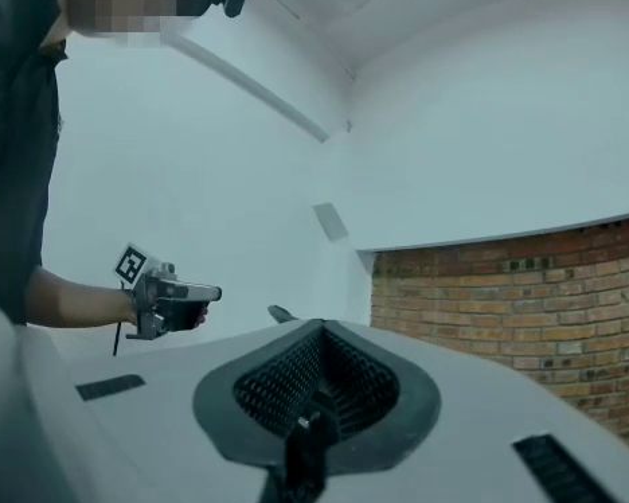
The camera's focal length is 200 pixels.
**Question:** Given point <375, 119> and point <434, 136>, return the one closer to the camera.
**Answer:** Point <434, 136>.

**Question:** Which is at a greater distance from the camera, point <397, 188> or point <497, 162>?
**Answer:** Point <397, 188>.

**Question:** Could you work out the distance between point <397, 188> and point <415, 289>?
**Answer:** 53.9 cm.

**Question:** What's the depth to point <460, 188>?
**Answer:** 76.3 cm.

